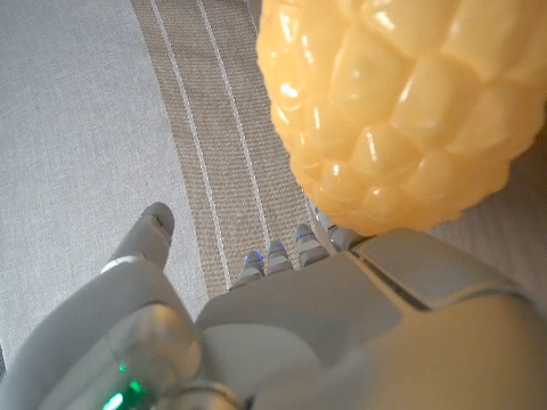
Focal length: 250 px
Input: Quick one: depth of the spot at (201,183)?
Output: Roughly 23.6in.
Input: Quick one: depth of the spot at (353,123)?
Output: Roughly 2.6in.
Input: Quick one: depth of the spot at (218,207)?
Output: Roughly 23.5in.
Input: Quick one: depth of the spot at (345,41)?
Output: Roughly 2.3in.
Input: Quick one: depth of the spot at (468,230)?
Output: Roughly 5.3in.
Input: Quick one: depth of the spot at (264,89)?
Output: Roughly 24.2in.
